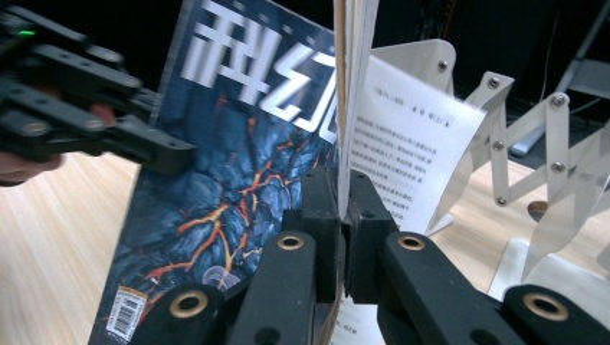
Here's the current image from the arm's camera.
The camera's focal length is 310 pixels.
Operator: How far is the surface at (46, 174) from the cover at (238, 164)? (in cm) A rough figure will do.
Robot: My estimate is 37 centimeters.
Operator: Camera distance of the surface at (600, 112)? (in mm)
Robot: The camera is 1749 millimeters from the surface at (600, 112).
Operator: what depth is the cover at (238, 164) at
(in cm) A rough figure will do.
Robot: Approximately 17 centimeters.
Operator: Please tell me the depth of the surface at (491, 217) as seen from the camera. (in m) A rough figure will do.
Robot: 0.35 meters.
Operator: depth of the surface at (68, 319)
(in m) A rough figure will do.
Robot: 0.25 meters, roughly.
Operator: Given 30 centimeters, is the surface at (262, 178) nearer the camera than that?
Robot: yes
